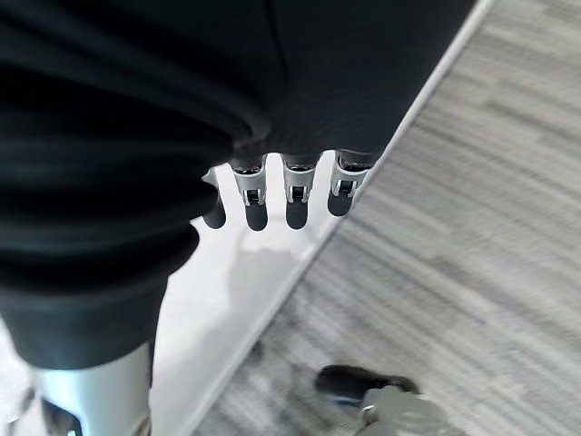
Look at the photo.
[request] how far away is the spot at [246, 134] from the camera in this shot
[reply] 2.6 in
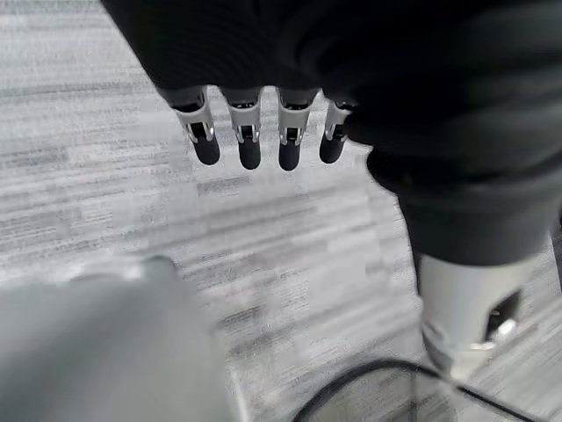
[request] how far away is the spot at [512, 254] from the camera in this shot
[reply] 2.4 in
